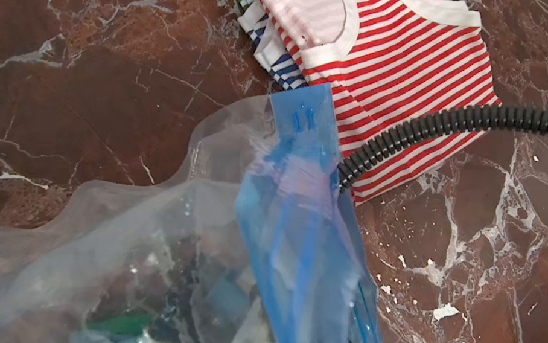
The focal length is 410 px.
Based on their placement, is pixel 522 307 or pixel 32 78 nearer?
pixel 32 78

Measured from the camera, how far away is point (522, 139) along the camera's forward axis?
415 mm

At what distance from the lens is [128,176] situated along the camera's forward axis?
0.295 meters

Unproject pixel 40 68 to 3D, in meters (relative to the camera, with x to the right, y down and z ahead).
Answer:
(-0.154, -0.064, 0.297)

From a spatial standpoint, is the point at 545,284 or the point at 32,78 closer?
the point at 32,78

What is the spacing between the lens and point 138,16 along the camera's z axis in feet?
1.069

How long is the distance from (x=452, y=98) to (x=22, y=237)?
1.126 ft

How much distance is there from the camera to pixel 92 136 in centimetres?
29.6

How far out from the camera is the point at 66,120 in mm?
294

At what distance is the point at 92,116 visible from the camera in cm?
29.9

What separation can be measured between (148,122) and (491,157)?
0.328 m

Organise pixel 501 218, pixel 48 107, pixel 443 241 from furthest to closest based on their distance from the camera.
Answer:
pixel 501 218 → pixel 443 241 → pixel 48 107

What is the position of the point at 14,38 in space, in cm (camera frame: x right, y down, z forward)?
(-17.1, -8.3, 29.8)

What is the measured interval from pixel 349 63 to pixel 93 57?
188 mm

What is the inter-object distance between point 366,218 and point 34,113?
0.827 feet

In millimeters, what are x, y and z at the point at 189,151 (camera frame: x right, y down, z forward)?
(-60, -13, 310)

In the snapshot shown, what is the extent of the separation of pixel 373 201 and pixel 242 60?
6.20 inches

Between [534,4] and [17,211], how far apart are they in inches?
22.38

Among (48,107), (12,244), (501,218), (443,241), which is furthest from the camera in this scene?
(501,218)

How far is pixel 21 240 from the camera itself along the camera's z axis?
0.268 m

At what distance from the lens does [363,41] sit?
0.338 meters

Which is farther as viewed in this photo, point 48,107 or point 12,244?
point 48,107

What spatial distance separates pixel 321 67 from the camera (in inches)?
11.64
